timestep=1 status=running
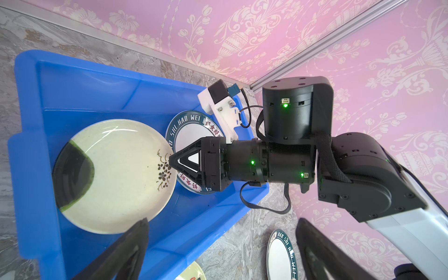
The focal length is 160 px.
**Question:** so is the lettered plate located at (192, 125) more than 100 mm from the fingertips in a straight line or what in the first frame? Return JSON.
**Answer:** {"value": true}

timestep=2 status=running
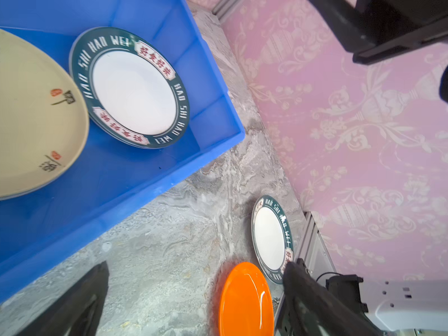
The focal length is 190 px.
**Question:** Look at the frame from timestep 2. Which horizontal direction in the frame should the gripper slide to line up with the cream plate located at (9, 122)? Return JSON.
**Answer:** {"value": "left"}

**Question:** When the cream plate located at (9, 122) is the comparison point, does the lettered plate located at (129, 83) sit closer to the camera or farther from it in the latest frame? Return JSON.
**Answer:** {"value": "farther"}

